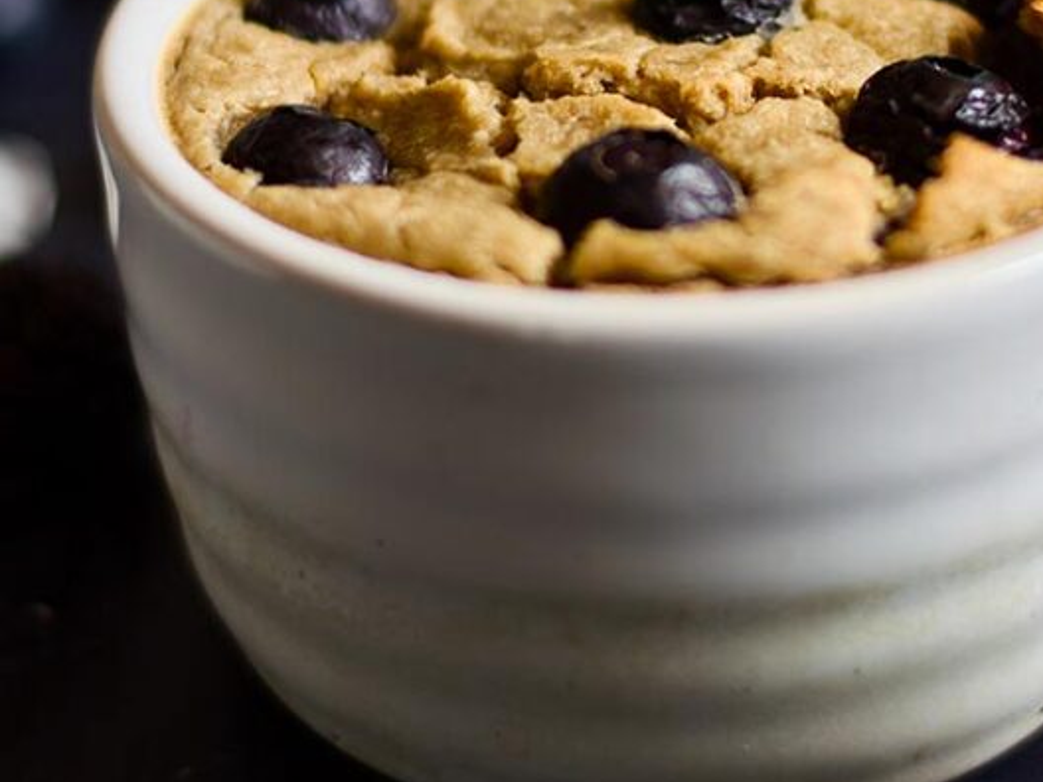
the ridged ceramic ramekin at pixel (672, 433) camera depth	28.8 cm
camera depth of the blueberry in oatmeal at pixel (933, 115)	30.9 cm
the surface at (226, 463) distance from lens	30.5 cm
